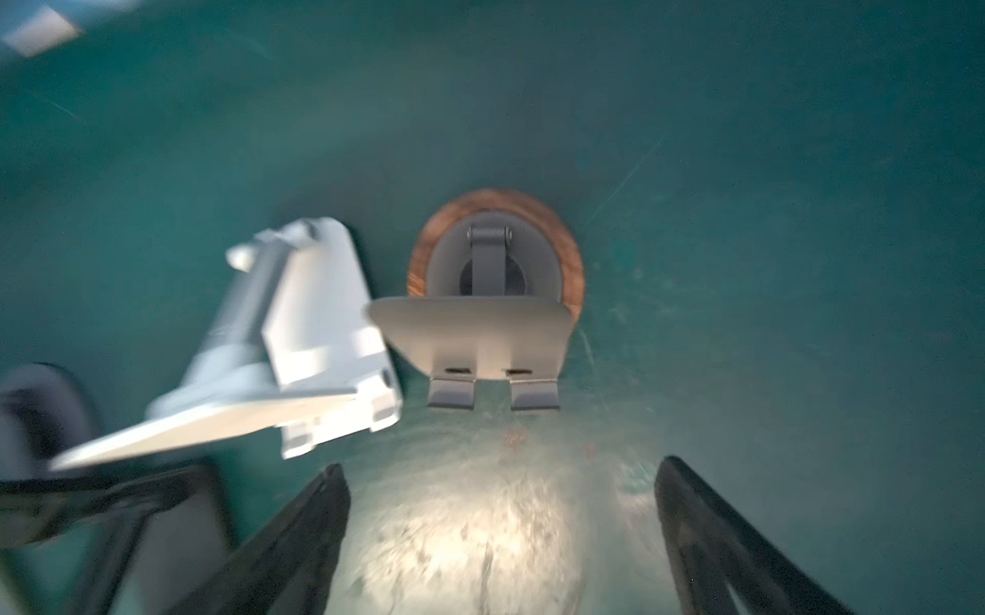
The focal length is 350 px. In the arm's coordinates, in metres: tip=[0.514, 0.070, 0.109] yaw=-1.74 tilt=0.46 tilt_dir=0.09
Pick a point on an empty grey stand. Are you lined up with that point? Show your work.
Empty grey stand: pixel (480, 329)
Where the gripper would land: (511, 383)
Gap right in the picture ≈ -0.007 m
Gap up in the picture ≈ 0.035 m
Picture right, in the arm's axes = (cos(yaw), sin(yaw)) = (cos(-1.74), sin(-1.74)) = (-0.168, -0.986)
Picture up, in the arm's axes = (-sin(yaw), cos(yaw)) = (0.986, -0.168)
Move = gap right × picture right + gap up × picture up = -0.007 × (-0.168, -0.986) + 0.035 × (0.986, -0.168) = (0.036, 0.001) m
Target = tip + move = (0.514, 0.070) + (0.036, 0.001) = (0.550, 0.071) m
Distance to move = √(0.036² + 0.001²) = 0.036 m
Lined up (within 0.02 m)? 0.036 ≥ 0.02, so no
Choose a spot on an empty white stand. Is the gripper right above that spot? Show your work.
Empty white stand: pixel (314, 341)
Where the gripper would land: (511, 383)
Gap right in the picture ≈ -0.110 m
Gap up in the picture ≈ 0.018 m
Picture right, in the arm's axes = (cos(yaw), sin(yaw)) = (cos(-1.74), sin(-1.74)) = (-0.168, -0.986)
Picture up, in the arm's axes = (-sin(yaw), cos(yaw)) = (0.986, -0.168)
Move = gap right × picture right + gap up × picture up = -0.110 × (-0.168, -0.986) + 0.018 × (0.986, -0.168) = (0.036, 0.105) m
Target = tip + move = (0.514, 0.070) + (0.036, 0.105) = (0.550, 0.175) m
Distance to move = √(0.036² + 0.105²) = 0.111 m
Lined up (within 0.02 m)? 0.111 ≥ 0.02, so no
